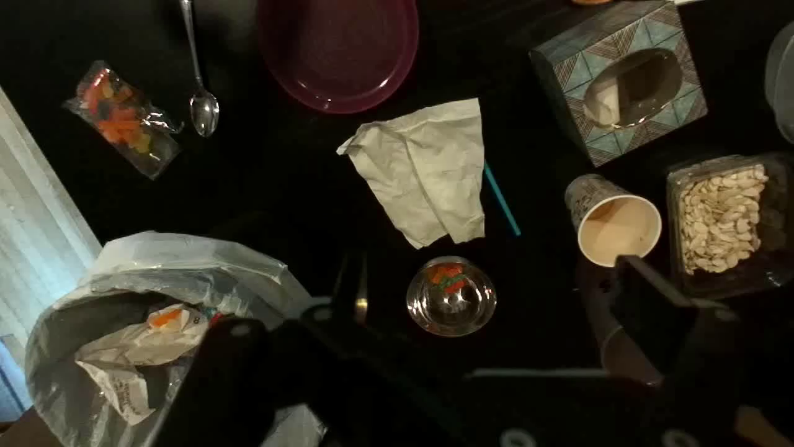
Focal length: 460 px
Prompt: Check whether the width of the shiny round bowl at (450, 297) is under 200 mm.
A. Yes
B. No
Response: A

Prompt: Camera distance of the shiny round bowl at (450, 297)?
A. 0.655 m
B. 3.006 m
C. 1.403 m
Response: A

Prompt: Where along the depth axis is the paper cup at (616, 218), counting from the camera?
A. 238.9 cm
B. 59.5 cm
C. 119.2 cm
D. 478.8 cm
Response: B

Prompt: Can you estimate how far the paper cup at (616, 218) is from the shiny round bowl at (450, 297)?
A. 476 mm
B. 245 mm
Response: B

